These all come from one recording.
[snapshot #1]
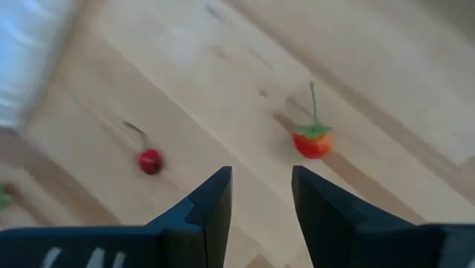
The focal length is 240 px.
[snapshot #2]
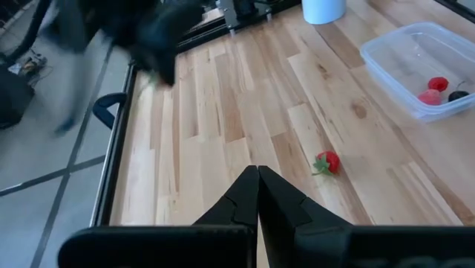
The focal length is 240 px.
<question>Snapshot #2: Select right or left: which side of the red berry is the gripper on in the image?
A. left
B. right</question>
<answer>A. left</answer>
